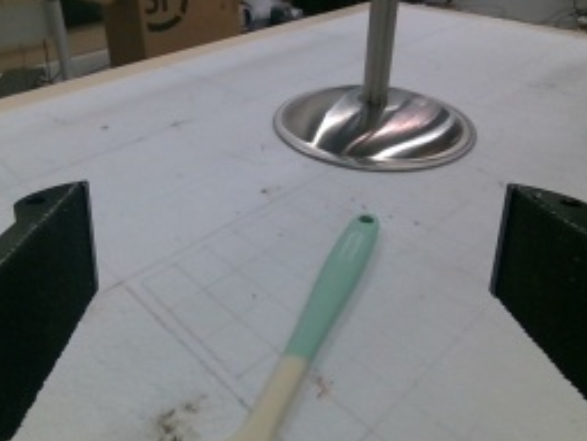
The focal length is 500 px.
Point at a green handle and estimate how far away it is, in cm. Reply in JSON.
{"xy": [340, 269], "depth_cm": 23.7}
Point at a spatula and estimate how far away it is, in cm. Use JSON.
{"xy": [310, 331], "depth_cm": 20.9}
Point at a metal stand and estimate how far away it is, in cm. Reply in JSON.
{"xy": [372, 127], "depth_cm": 35.8}
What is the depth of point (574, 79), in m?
0.460
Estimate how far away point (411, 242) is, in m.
0.260
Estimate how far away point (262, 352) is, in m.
0.202
